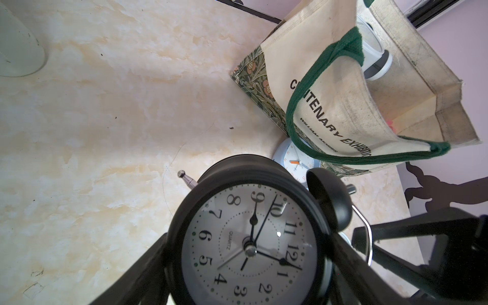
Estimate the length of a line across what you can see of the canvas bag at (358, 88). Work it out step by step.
Actual size ≈ 24.5 cm
Opposite edges: (288, 15), (425, 158)
Apparent size = sqrt((425 - 288)^2 + (158 - 15)^2) = 198 px
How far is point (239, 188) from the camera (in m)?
0.08
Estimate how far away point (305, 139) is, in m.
0.30
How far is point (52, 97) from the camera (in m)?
0.23
